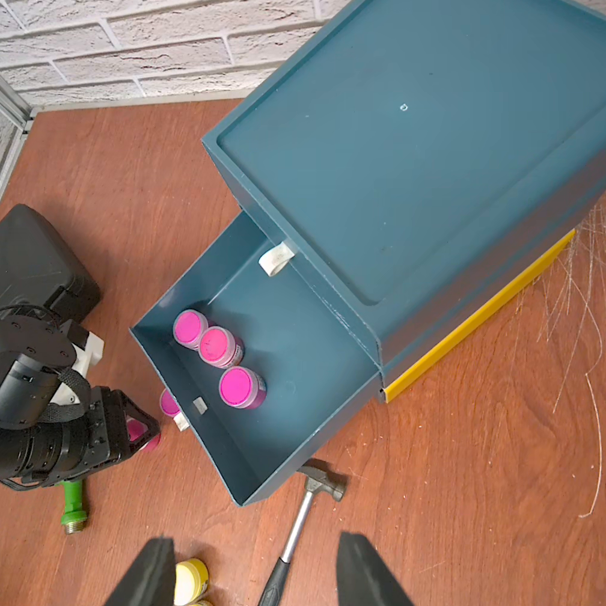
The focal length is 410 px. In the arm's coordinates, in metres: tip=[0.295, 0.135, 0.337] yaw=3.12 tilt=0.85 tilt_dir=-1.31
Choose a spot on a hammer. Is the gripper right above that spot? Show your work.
Hammer: pixel (320, 483)
Going straight down, the gripper lands at: (359, 504)
Error right in the image ≈ -0.035 m
Error up in the image ≈ 0.017 m
Image right, in the arm's axes = (cos(yaw), sin(yaw)) = (cos(3.12), sin(3.12)) = (-1.000, 0.022)
Image up, in the arm's axes = (-sin(yaw), cos(yaw)) = (-0.022, -1.000)
Move = error right · image right + error up · image up = -0.035 · (-1.000, 0.022) + 0.017 · (-0.022, -1.000) = (0.035, -0.018) m
Goal = tip + move = (0.295, 0.135) + (0.035, -0.018) = (0.330, 0.117) m
Distance to move = √(0.035² + (-0.018)²) = 0.039 m
Lined up (within 0.02 m)? 0.039 ≥ 0.02, so no
